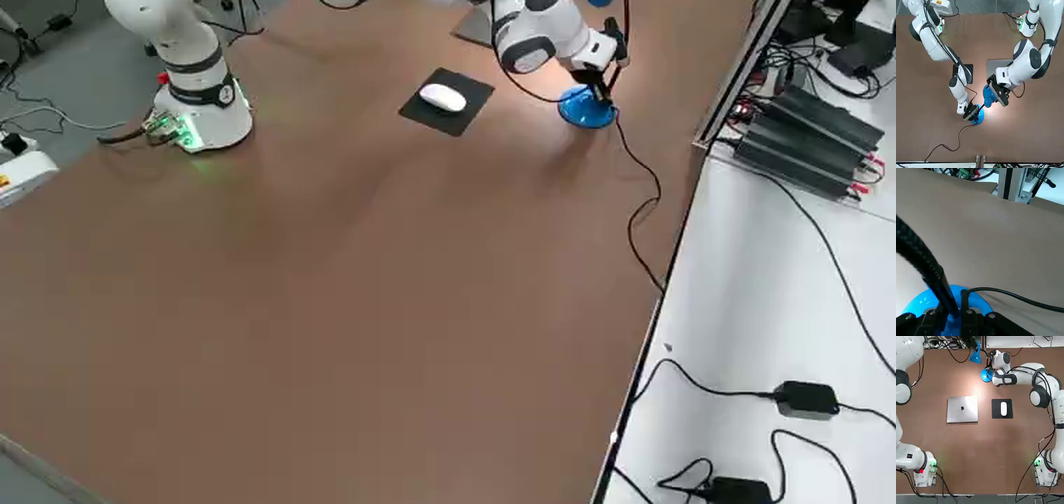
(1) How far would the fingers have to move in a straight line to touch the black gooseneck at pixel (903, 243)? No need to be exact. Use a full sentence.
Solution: The distance separating the black gooseneck at pixel (903, 243) from the fingertips is 5 inches.
